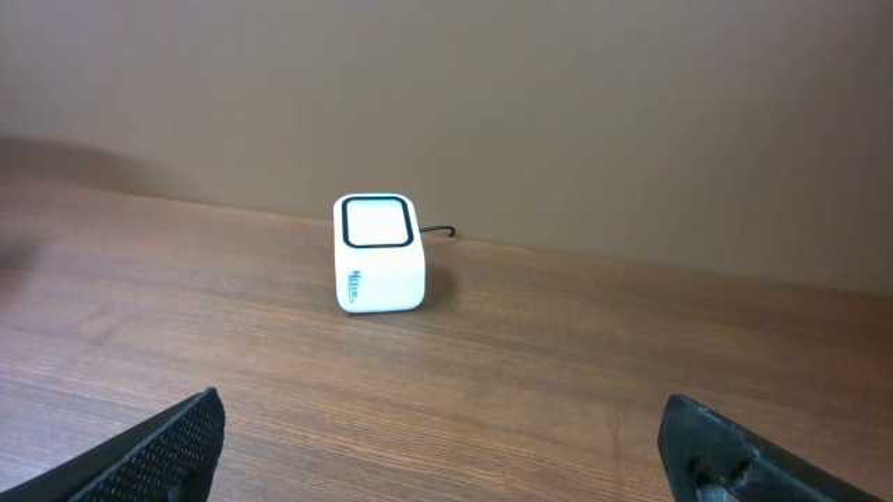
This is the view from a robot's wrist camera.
how wide would u say the white scanner near (x=380, y=253) is
No need to be exact.
0.09 m
